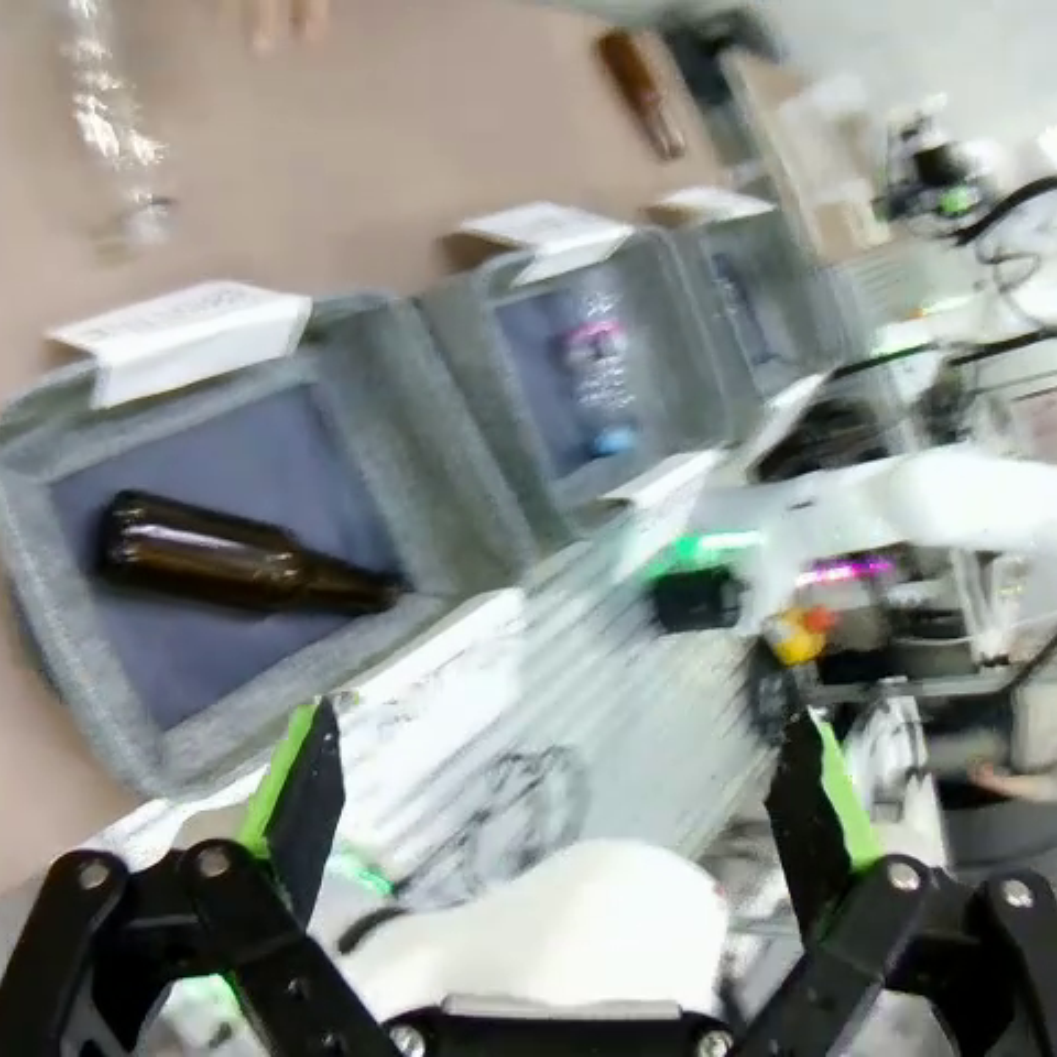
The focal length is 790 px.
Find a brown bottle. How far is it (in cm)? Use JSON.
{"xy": [159, 545], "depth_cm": 42.9}
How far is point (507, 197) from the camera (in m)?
0.746
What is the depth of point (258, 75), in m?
0.563
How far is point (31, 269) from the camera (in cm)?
42.1
